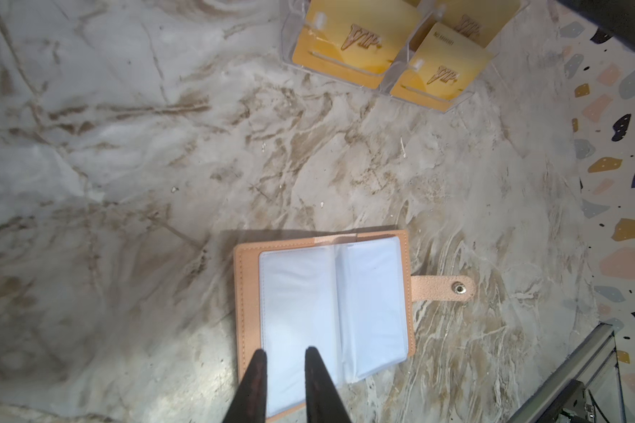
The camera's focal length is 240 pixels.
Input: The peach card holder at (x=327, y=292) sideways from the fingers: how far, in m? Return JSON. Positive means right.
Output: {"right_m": 0.030}
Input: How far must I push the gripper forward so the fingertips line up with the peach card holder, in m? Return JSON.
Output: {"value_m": 0.075}
